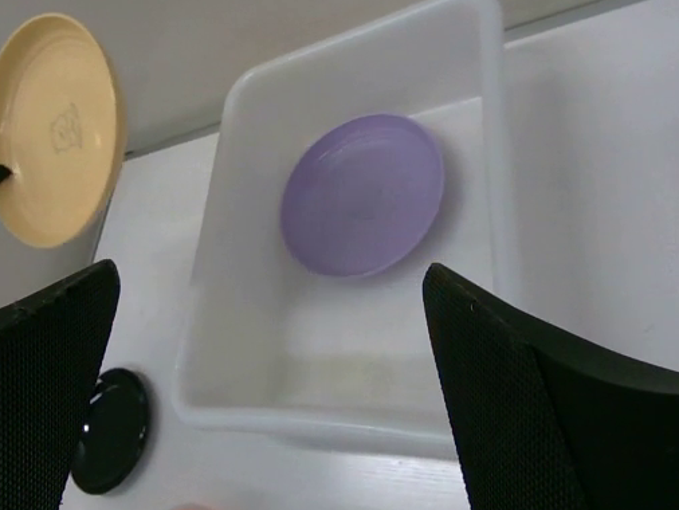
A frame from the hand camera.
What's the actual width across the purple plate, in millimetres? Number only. 194
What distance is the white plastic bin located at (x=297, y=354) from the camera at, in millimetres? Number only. 561
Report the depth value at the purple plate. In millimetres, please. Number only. 592
